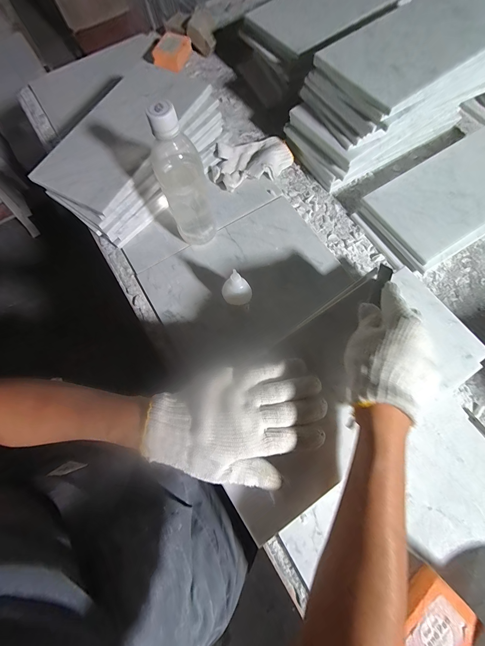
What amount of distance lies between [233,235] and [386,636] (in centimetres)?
48.0

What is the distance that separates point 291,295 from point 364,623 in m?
0.359

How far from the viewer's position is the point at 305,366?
0.282 meters

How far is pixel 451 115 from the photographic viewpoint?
0.509m

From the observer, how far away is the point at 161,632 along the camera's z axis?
0.947 ft

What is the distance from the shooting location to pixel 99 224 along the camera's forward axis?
0.421 metres

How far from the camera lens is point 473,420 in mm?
370

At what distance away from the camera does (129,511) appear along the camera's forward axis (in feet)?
1.058

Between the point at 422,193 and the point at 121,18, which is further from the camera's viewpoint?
the point at 121,18

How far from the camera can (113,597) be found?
0.879ft

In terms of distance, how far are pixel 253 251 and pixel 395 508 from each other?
383mm

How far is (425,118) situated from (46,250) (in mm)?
1690

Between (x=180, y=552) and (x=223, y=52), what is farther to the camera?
(x=223, y=52)

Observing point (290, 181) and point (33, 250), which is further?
point (33, 250)

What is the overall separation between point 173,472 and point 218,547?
13.5 cm

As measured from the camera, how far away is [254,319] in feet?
1.389

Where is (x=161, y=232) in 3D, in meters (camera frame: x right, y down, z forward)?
(-0.146, -0.162, 0.475)

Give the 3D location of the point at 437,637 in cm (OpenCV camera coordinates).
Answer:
(20.4, 33.0, 27.7)

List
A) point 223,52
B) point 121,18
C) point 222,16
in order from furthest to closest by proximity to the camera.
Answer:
point 121,18, point 222,16, point 223,52

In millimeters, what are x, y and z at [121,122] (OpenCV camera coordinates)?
(-201, -333, 438)

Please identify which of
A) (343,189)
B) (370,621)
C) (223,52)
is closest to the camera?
(370,621)

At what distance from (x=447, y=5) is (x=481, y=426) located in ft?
2.146

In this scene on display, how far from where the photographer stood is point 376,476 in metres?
0.207
